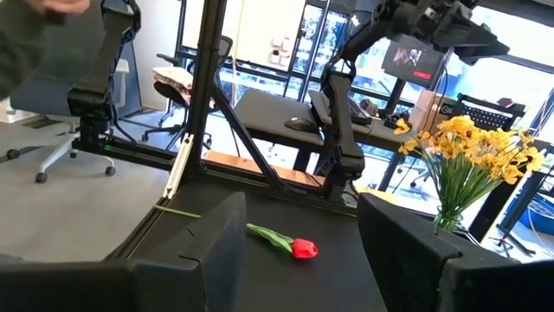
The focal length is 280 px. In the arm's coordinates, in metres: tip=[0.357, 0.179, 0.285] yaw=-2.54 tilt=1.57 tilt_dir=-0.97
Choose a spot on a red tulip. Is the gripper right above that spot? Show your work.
Red tulip: pixel (305, 250)
Where the gripper would land: below the picture
Gap right in the picture ~ 0.094 m
Gap up in the picture ~ 0.325 m
Picture right, in the arm's axes = (cos(yaw), sin(yaw)) = (cos(-2.54), sin(-2.54)) = (-0.824, -0.566)
Picture up, in the arm's axes = (-sin(yaw), cos(yaw)) = (0.566, -0.824)
Move = gap right * picture right + gap up * picture up = 0.094 * (-0.824, -0.566) + 0.325 * (0.566, -0.824) = (0.106, -0.321) m
Goal = tip + move = (0.357, 0.179) + (0.106, -0.321) = (0.463, -0.142) m
Distance to move = sqrt(0.106**2 + (-0.321)**2) = 0.338 m
Lined up (within 0.02 m)? 0.338 >= 0.02, so no
